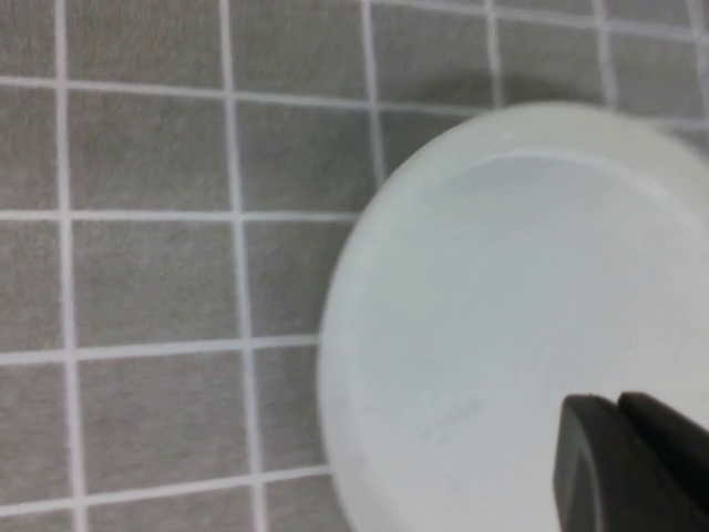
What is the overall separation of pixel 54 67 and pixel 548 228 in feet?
0.56

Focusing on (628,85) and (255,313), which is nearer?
(255,313)

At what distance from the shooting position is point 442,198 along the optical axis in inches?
9.03

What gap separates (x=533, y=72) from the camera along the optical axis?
25.1 centimetres

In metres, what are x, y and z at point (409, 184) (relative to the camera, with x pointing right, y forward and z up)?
(0.020, 0.226, 0.031)

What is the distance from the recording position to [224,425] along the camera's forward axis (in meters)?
0.20

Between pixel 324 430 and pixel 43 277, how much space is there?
0.302 ft

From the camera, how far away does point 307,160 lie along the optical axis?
0.717 feet

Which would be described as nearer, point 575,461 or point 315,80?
point 575,461

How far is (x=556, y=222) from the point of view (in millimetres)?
241

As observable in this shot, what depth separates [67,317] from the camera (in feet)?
0.62

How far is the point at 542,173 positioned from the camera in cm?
24.3

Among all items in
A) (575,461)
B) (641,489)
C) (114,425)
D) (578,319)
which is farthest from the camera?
(578,319)

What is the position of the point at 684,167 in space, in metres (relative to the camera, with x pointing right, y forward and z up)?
(0.129, 0.261, 0.041)

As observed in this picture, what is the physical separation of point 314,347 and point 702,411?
14.4 centimetres

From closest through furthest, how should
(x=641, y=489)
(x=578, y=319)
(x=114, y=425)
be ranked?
(x=641, y=489) < (x=114, y=425) < (x=578, y=319)

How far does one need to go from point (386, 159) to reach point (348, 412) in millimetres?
85

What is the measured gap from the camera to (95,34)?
0.21m

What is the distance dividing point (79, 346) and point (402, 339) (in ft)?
0.32

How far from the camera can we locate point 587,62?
0.26 metres

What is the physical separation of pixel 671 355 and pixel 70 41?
22.8 cm

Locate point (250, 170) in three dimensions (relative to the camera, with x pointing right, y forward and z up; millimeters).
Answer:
(-32, 213, 33)
